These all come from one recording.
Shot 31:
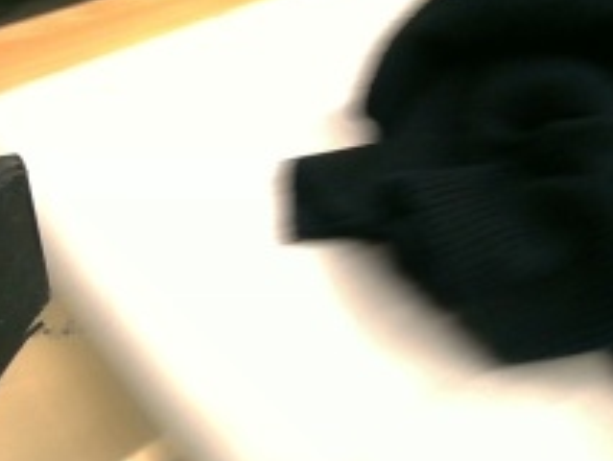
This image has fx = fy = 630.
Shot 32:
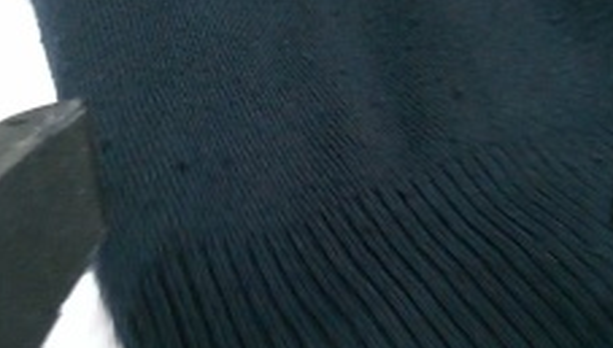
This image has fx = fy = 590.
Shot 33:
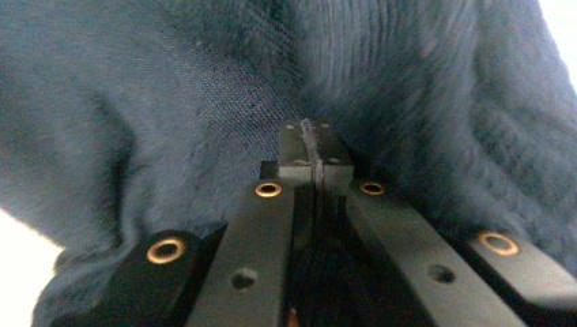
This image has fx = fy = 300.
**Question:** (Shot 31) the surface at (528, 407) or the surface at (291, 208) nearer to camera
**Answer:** The surface at (528, 407).

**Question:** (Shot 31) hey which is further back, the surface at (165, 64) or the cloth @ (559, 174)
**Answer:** The surface at (165, 64).

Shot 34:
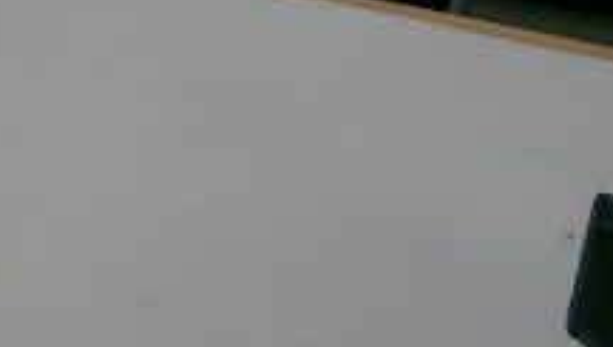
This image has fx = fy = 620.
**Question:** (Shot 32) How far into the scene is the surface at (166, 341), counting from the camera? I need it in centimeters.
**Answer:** 8.8 centimeters.

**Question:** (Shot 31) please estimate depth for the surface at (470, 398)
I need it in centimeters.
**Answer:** 25.7 centimeters.

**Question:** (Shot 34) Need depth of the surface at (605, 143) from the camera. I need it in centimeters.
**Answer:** 31.4 centimeters.

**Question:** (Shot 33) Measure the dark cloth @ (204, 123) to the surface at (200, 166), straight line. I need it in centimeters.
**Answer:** 2.0 centimeters.

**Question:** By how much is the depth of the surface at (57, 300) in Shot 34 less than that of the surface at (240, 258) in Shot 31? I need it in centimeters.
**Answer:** 12.5 centimeters.

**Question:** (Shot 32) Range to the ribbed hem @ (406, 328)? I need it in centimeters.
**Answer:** 8.8 centimeters.

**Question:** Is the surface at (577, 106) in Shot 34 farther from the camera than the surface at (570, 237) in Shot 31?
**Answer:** Yes.

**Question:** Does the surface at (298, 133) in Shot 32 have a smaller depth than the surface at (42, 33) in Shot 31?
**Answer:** Yes.

